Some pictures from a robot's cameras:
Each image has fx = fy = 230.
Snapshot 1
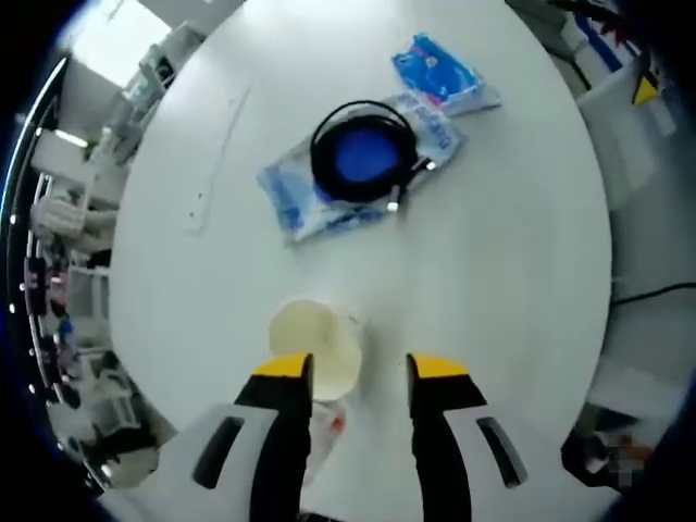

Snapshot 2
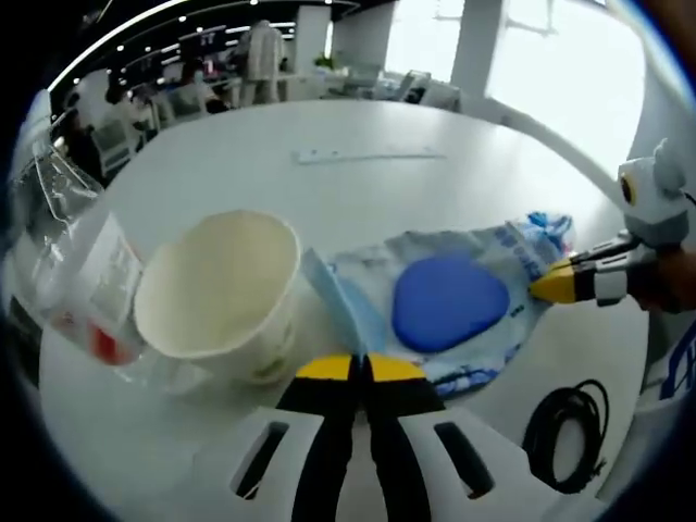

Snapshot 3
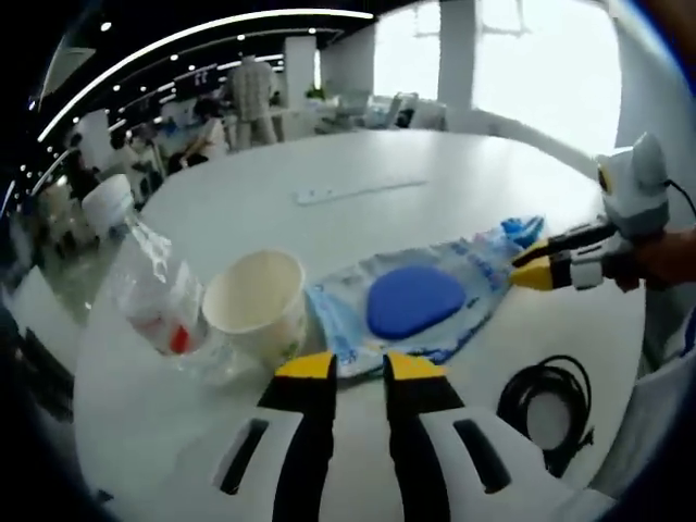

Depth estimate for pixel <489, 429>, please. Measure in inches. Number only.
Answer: 2.0
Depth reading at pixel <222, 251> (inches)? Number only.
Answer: 11.7
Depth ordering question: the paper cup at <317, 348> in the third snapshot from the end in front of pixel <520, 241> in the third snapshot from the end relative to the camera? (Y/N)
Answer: Y
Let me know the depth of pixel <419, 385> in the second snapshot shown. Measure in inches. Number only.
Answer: 3.1
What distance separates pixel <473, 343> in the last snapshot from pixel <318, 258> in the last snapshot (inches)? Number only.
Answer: 8.0
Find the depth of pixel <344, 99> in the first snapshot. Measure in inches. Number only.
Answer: 10.1
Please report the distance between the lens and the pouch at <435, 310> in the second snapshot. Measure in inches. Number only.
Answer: 5.9
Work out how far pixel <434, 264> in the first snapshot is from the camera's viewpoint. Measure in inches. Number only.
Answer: 8.2
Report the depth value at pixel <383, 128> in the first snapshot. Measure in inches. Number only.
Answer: 8.5
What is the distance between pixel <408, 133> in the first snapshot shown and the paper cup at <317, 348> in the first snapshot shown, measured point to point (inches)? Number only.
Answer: 8.5
